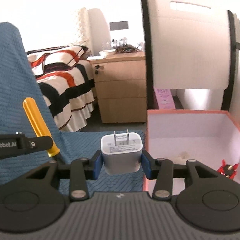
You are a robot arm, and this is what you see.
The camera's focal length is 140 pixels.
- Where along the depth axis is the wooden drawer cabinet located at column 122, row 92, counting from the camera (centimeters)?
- Approximately 110.9 centimeters.
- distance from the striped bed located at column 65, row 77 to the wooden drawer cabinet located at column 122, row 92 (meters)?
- roughly 0.473 meters
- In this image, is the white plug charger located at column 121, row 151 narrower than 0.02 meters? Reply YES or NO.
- NO
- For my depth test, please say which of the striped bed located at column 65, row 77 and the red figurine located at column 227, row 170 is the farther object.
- Looks like the striped bed.
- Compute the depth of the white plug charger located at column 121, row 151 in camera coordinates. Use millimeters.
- Close to 115 millimeters.
